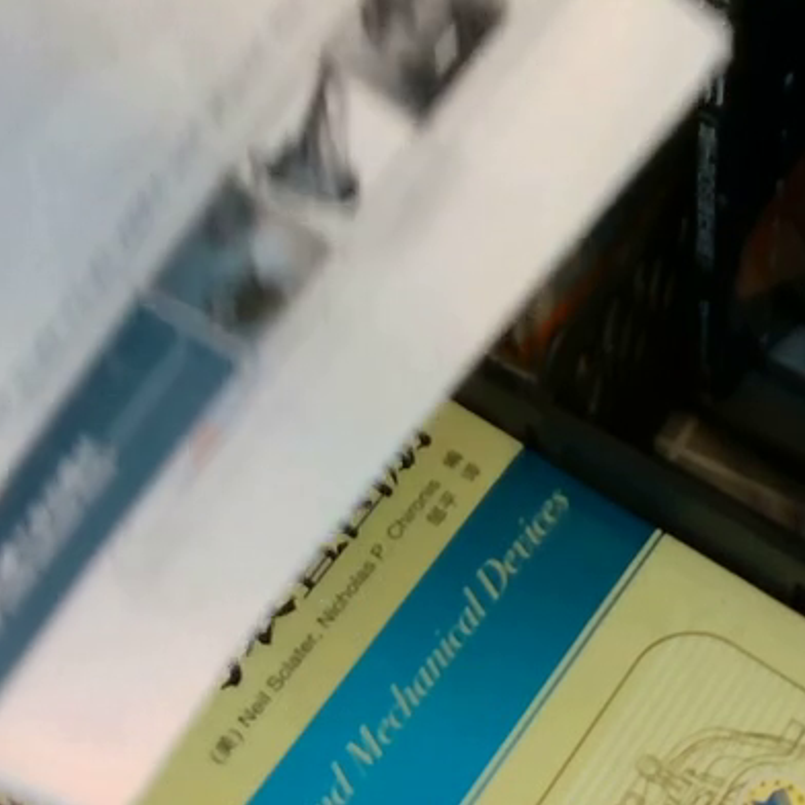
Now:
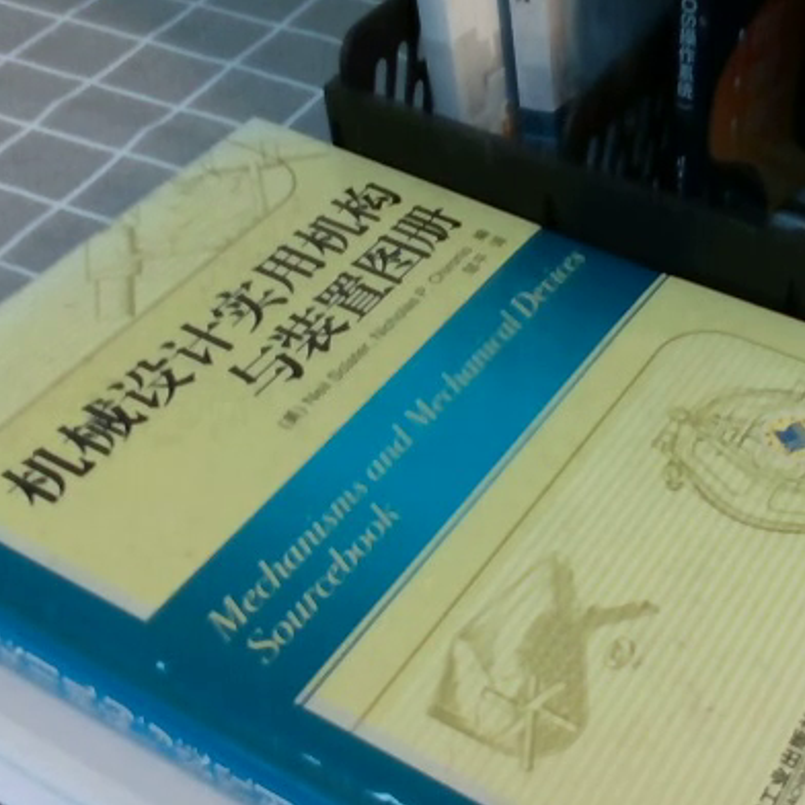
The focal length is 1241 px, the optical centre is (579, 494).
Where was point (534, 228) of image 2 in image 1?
[515, 449]
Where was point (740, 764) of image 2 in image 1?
out of view
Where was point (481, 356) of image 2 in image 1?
[437, 660]
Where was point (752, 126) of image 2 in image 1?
[802, 241]
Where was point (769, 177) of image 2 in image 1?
out of view
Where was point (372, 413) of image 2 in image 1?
[312, 745]
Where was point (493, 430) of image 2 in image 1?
[441, 778]
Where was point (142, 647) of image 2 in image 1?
out of view
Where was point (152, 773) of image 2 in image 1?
out of view
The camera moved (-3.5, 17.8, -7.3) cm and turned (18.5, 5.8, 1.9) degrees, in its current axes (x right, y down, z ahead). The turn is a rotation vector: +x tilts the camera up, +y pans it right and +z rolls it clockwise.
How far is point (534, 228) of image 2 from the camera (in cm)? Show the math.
Same point in image 1: (515, 449)
Lens distortion: small
Without the rotation = (515, 449) rotated by (-18.5, -5.8, -1.9) degrees = (387, 866)
Shift in y = 866 - 228 = 638 px
Pixels from centre = 866 - 494 = 372 px
Depth = (focal length × move down - pixels from centre × move ahead) / shift = (1241 × 17.8 - 372 × (-7.3)) / 638 = (22089.8 - (-2715.6)) / 638 = 24805.4 / 638 = 38.9 cm
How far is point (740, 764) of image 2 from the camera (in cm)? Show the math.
Same point in image 1: out of view, so can't triangulate
Depth by eye ≈ 26.9 cm
